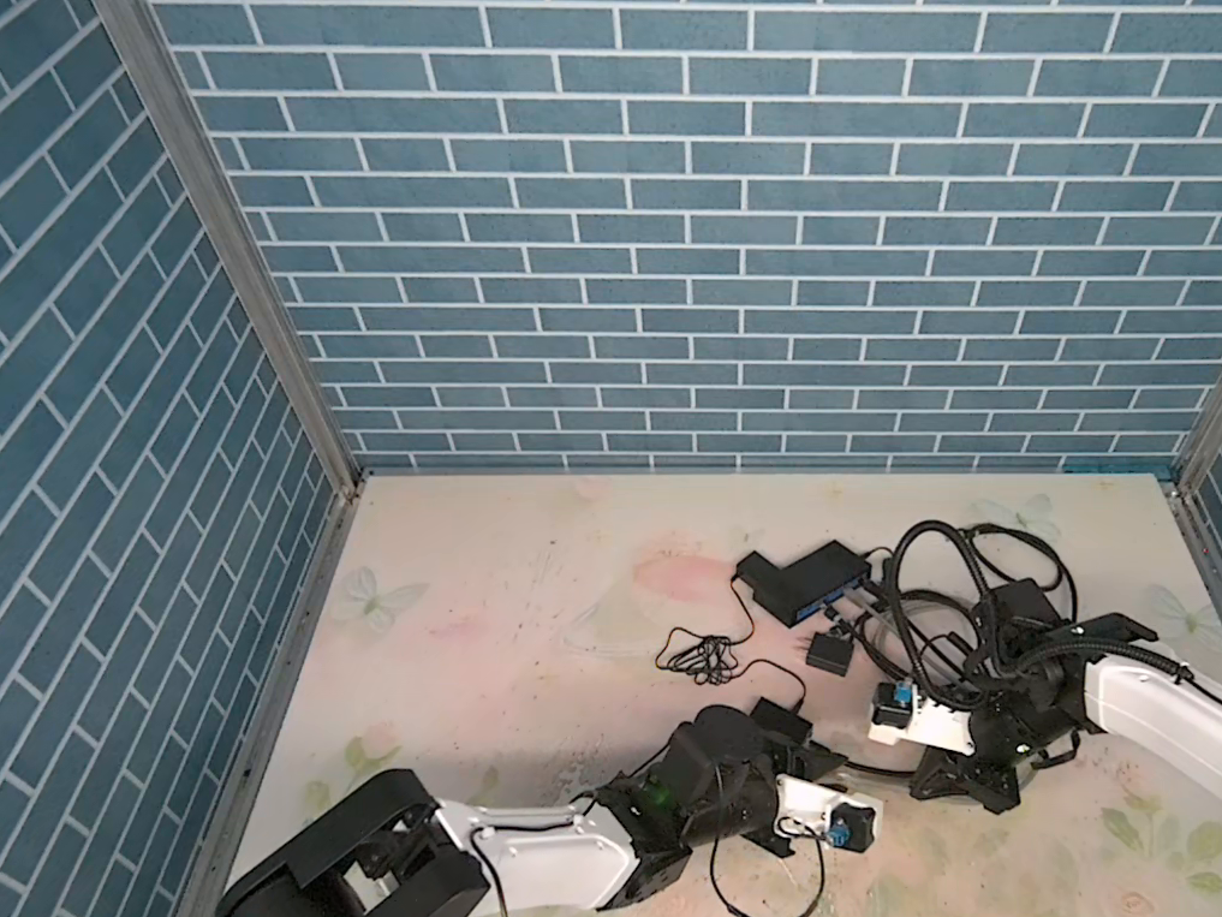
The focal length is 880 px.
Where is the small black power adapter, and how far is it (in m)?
(829, 651), 1.037 m
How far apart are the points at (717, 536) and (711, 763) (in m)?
0.54
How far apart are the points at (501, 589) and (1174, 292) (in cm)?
90.1
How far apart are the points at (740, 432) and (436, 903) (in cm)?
87.0
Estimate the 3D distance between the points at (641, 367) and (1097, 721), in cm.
72.9
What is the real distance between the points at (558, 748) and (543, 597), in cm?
20.9
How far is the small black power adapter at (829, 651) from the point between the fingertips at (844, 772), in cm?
21.3
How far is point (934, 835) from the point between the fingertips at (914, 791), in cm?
9.0
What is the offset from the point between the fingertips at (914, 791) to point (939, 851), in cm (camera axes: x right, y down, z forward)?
3.4, 7.4, 4.8
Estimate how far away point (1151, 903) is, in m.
0.87
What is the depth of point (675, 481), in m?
1.25
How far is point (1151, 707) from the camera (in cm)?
58.9
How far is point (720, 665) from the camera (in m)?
1.03
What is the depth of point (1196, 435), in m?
1.23
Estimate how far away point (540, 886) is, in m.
0.56
